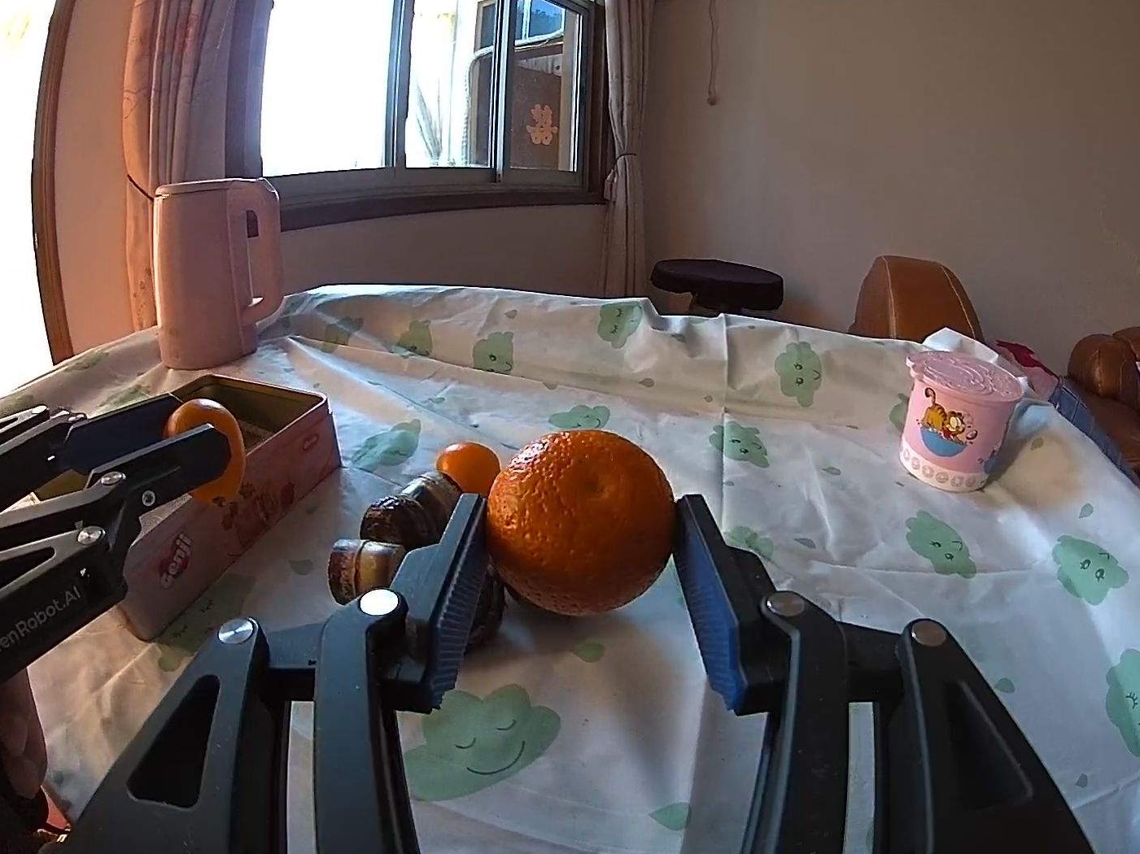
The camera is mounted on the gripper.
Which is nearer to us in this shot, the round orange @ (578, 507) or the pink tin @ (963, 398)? The round orange.
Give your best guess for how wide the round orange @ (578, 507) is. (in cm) 4.2 cm.
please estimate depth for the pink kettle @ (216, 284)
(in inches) 17.8 in.
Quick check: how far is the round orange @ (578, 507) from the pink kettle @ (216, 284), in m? 0.553 m.
